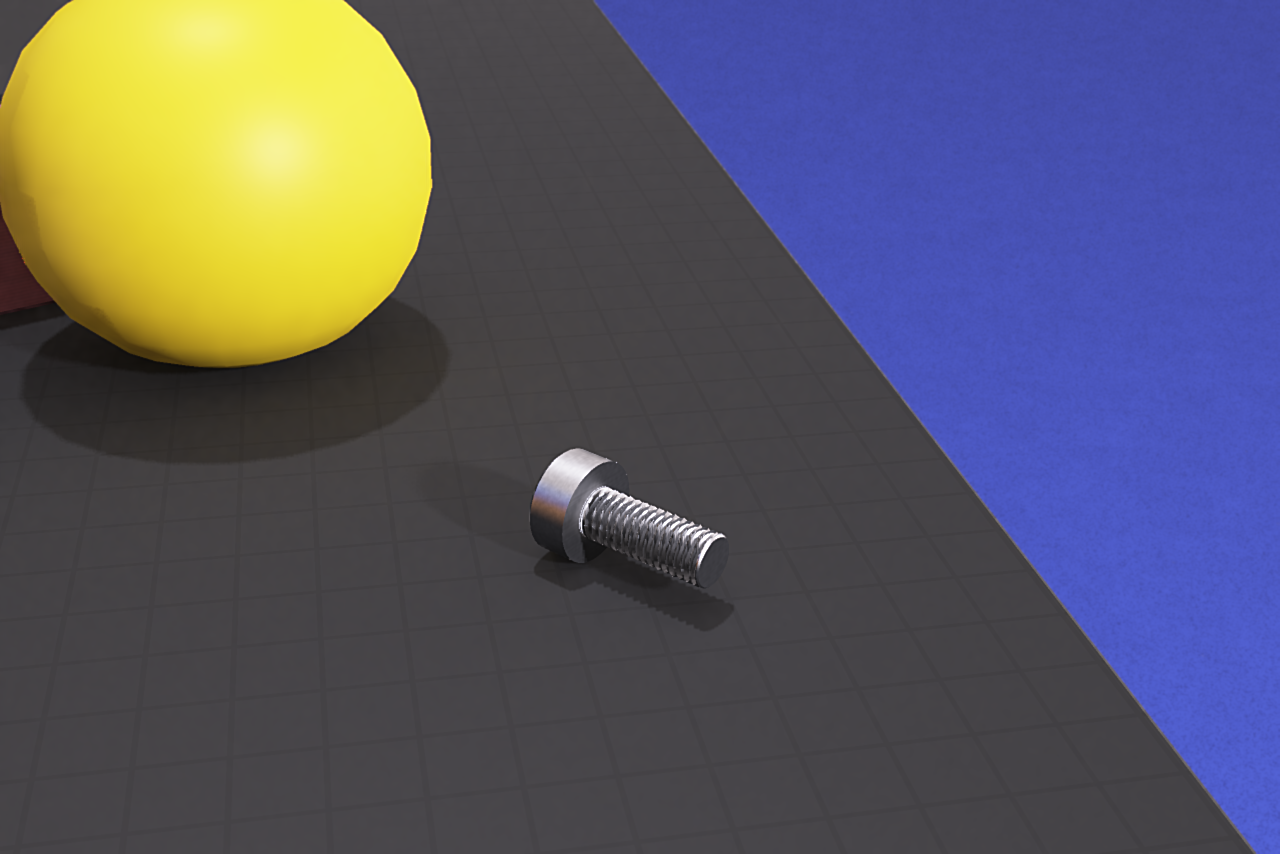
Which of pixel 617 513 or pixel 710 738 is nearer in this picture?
pixel 710 738

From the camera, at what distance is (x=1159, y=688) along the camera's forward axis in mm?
1688

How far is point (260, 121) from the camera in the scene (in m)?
0.236

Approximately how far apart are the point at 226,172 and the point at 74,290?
35 mm

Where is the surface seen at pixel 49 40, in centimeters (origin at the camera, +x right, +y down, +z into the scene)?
(-9.3, -6.1, 24.4)

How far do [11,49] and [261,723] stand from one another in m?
0.264

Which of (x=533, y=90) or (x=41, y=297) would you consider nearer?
(x=41, y=297)

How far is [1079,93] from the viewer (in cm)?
376.5

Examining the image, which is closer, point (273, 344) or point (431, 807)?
point (431, 807)

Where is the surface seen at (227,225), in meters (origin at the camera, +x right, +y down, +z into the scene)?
(-0.063, -0.031, 0.237)

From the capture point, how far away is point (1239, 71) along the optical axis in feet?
13.082

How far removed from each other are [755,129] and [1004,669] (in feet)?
10.875

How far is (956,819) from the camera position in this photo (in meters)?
0.177

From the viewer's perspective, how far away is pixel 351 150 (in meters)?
0.245

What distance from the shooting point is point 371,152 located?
24.8 cm

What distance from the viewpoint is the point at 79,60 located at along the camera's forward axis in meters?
0.237

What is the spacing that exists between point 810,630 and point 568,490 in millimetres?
38
